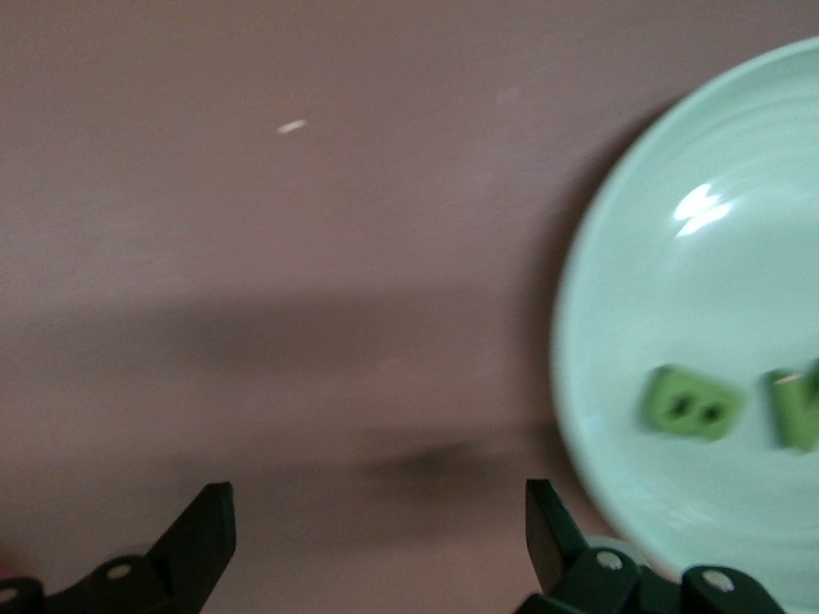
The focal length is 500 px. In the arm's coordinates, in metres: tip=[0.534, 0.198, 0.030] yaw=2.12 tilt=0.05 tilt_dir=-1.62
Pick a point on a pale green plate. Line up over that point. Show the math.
Pale green plate: at (616, 320)
Going straight down, the gripper lands at: (388, 450)
Gap right in the image ≈ 0.086 m
Gap up in the image ≈ 0.053 m
Image right, in the arm's axes = (cos(yaw), sin(yaw)) = (cos(2.12), sin(2.12)) = (-0.522, 0.853)
Image up, in the arm's axes = (-sin(yaw), cos(yaw)) = (-0.853, -0.522)
Move = gap right × image right + gap up × image up = 0.086 × (-0.522, 0.853) + 0.053 × (-0.853, -0.522) = (-0.090, 0.046) m
Target = tip + move = (0.534, 0.198) + (-0.090, 0.046) = (0.444, 0.244) m
Distance to move = √((-0.090)² + 0.046²) = 0.101 m
Lined up before moving (within 0.02 m)? 0.101 ≥ 0.02, so no
